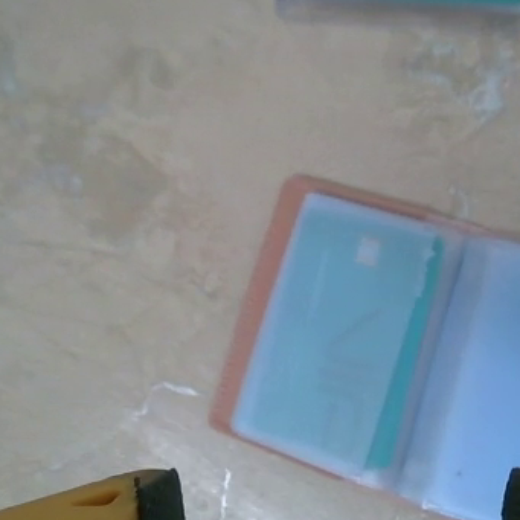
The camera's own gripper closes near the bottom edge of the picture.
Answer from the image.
Which direction and how far sideways to align the fingertips with the card holder at (421, 353)?
1. 0.028 meters to the right
2. 0.028 meters to the left
1.
How far does the TCP still need to travel forward to reach the level of the card holder at (421, 353)?
1. 0.112 meters
2. 0.076 meters
1.
